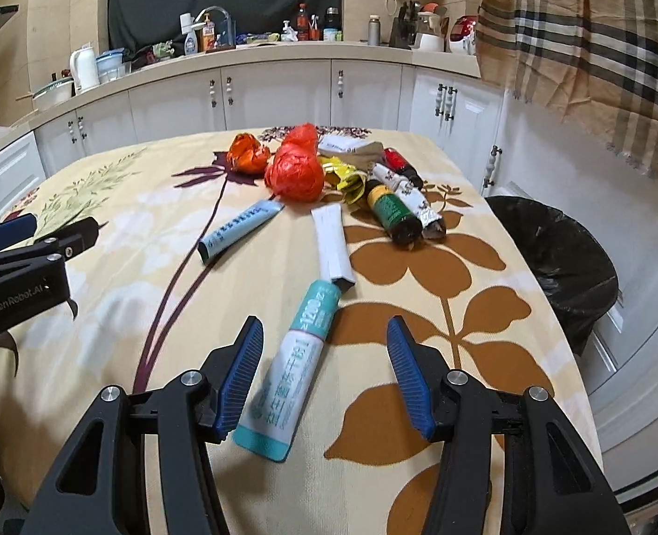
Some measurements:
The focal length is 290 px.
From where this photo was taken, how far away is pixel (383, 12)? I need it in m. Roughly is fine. ~1.12 metres.
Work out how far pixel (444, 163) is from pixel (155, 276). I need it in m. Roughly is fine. ~0.33 metres.
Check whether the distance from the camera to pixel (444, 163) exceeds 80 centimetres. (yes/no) No.
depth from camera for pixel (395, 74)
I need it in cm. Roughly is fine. ~96 centimetres.
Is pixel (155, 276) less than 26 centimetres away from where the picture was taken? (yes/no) Yes.
